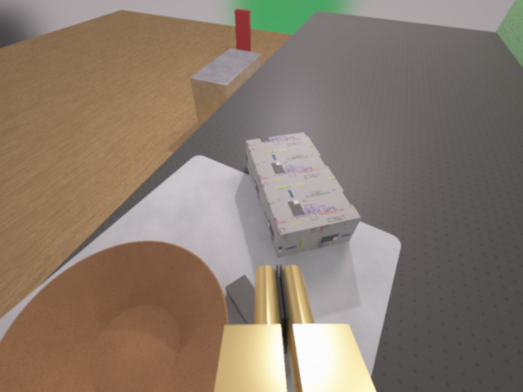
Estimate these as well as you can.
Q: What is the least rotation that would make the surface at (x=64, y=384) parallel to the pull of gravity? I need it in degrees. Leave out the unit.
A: 48
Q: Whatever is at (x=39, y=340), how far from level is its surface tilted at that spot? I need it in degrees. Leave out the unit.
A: 43
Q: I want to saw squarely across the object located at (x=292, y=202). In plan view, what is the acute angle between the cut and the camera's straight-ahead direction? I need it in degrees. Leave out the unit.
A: 75
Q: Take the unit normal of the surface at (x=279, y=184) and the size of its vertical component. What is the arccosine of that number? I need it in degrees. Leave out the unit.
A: 0
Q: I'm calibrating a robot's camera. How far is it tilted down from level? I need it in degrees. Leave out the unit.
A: 48
